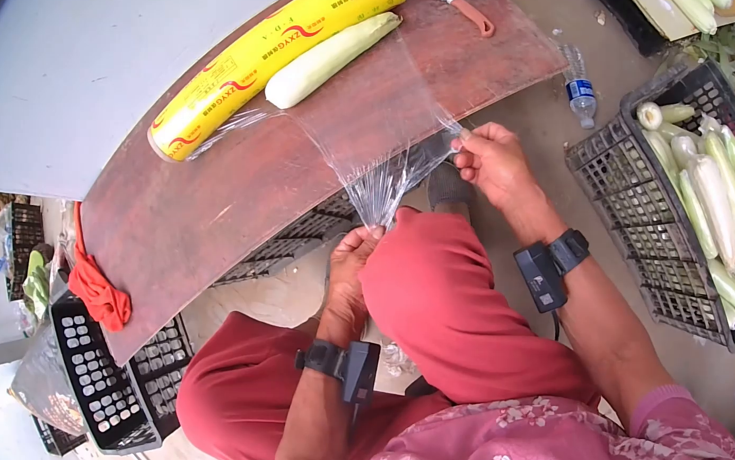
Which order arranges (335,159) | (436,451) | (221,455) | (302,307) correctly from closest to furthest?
(436,451)
(221,455)
(335,159)
(302,307)

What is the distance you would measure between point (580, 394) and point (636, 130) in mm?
375

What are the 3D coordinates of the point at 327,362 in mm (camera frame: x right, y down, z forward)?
(-49, 147, 346)

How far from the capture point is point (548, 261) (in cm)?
28.4

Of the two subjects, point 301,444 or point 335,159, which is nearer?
point 301,444

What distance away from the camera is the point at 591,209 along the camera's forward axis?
0.590m

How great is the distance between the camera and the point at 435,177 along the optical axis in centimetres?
64.3

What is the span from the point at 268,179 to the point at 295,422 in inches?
12.21

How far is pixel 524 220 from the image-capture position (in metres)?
0.322

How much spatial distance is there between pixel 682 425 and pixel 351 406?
0.327 meters

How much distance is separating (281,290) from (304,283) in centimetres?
6.4

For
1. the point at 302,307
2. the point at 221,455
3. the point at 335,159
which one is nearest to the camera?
the point at 221,455

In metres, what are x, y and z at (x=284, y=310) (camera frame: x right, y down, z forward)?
(-0.204, 0.185, 0.747)

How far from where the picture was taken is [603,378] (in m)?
0.244

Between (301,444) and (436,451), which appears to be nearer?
(436,451)

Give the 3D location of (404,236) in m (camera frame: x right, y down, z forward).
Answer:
(0.028, 0.005, 0.247)

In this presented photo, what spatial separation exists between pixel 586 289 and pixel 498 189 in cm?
14.6

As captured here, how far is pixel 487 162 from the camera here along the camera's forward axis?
33.7 centimetres

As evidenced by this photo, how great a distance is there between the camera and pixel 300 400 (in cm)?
31.6

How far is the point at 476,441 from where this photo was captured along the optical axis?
22.4cm

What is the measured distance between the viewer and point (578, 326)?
0.277m

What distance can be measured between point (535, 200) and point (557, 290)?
0.097 m

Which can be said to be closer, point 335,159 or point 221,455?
point 221,455
